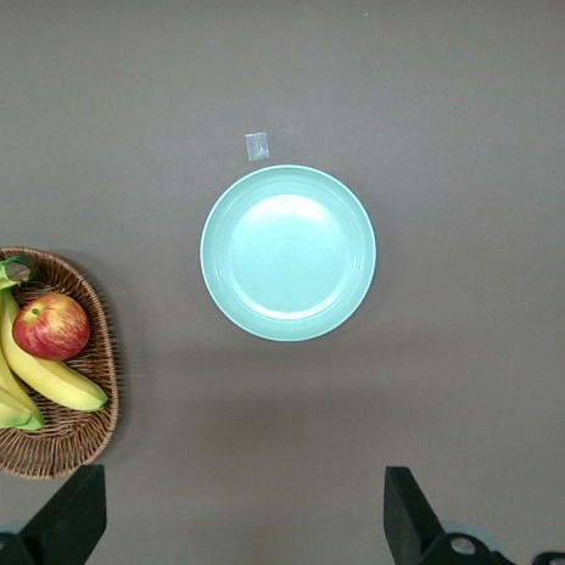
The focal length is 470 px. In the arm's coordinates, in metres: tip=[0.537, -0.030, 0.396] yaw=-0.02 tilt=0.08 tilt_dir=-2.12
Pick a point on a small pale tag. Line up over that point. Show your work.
Small pale tag: pixel (256, 146)
Spot straight below the gripper: (280, 299)
Gap right in the picture ~ -0.025 m
Gap up in the picture ~ 0.175 m
Picture right, in the arm's axes = (cos(yaw), sin(yaw)) = (cos(-0.02), sin(-0.02)) = (1.000, -0.020)
Picture up, in the arm's axes = (-sin(yaw), cos(yaw)) = (0.020, 1.000)
Move = gap right * picture right + gap up * picture up = -0.025 * (1.000, -0.020) + 0.175 * (0.020, 1.000) = (-0.022, 0.175) m
Goal = tip + move = (0.537, -0.030) + (-0.022, 0.175) = (0.515, 0.145) m
Distance to move = sqrt((-0.022)**2 + 0.175**2) = 0.176 m
Already lined up (within 0.02 m)? 0.176 >= 0.02, so no
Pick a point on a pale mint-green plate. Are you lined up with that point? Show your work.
Pale mint-green plate: pixel (289, 253)
Spot straight below the gripper: (280, 299)
Gap right in the picture ~ 0.010 m
Gap up in the picture ~ 0.052 m
Picture right, in the arm's axes = (cos(yaw), sin(yaw)) = (cos(-0.02), sin(-0.02)) = (1.000, -0.020)
Picture up, in the arm's axes = (-sin(yaw), cos(yaw)) = (0.020, 1.000)
Move = gap right * picture right + gap up * picture up = 0.010 * (1.000, -0.020) + 0.052 * (0.020, 1.000) = (0.011, 0.052) m
Goal = tip + move = (0.537, -0.030) + (0.011, 0.052) = (0.548, 0.022) m
Distance to move = sqrt(0.011**2 + 0.052**2) = 0.053 m
Lined up (within 0.02 m)? 0.053 >= 0.02, so no
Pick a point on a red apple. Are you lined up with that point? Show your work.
Red apple: pixel (51, 325)
Spot straight below the gripper: (280, 299)
Gap right in the picture ~ -0.248 m
Gap up in the picture ~ -0.018 m
Picture right, in the arm's axes = (cos(yaw), sin(yaw)) = (cos(-0.02), sin(-0.02)) = (1.000, -0.020)
Picture up, in the arm's axes = (-sin(yaw), cos(yaw)) = (0.020, 1.000)
Move = gap right * picture right + gap up * picture up = -0.248 * (1.000, -0.020) + (-0.018) * (0.020, 1.000) = (-0.248, -0.013) m
Goal = tip + move = (0.537, -0.030) + (-0.248, -0.013) = (0.289, -0.043) m
Distance to move = sqrt((-0.248)**2 + (-0.013)**2) = 0.248 m
Lined up (within 0.02 m)? 0.248 >= 0.02, so no
